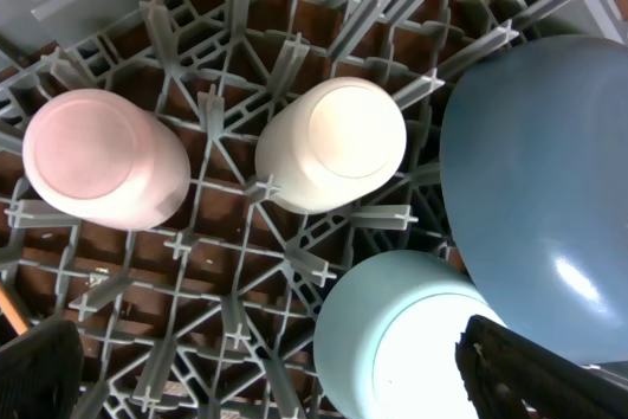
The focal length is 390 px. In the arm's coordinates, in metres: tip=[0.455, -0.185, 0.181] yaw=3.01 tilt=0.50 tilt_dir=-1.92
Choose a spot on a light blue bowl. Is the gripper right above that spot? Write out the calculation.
Light blue bowl: pixel (544, 129)
Where the gripper would land: (235, 277)
Error right in the image ≈ 0.146 m
Error up in the image ≈ 0.082 m
Image right, in the arm's axes = (cos(yaw), sin(yaw)) = (cos(3.01), sin(3.01)) = (-0.991, 0.131)
Image up, in the arm's axes = (-sin(yaw), cos(yaw)) = (-0.131, -0.991)
Move = error right × image right + error up × image up = 0.146 × (-0.991, 0.131) + 0.082 × (-0.131, -0.991) = (-0.155, -0.062) m
New position = tip + move = (0.455, -0.185) + (-0.155, -0.062) = (0.300, -0.247) m
Distance to move = √((-0.155)² + (-0.062)²) = 0.167 m
Lined up (within 0.02 m)? 0.167 ≥ 0.02, so no
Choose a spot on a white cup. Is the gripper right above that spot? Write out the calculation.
White cup: pixel (331, 146)
Where the gripper would land: (235, 277)
Error right in the image ≈ 0.039 m
Error up in the image ≈ 0.070 m
Image right, in the arm's axes = (cos(yaw), sin(yaw)) = (cos(3.01), sin(3.01)) = (-0.991, 0.131)
Image up, in the arm's axes = (-sin(yaw), cos(yaw)) = (-0.131, -0.991)
Move = error right × image right + error up × image up = 0.039 × (-0.991, 0.131) + 0.070 × (-0.131, -0.991) = (-0.048, -0.064) m
New position = tip + move = (0.455, -0.185) + (-0.048, -0.064) = (0.407, -0.249) m
Distance to move = √((-0.048)² + (-0.064)²) = 0.080 m
Lined up (within 0.02 m)? 0.080 ≥ 0.02, so no
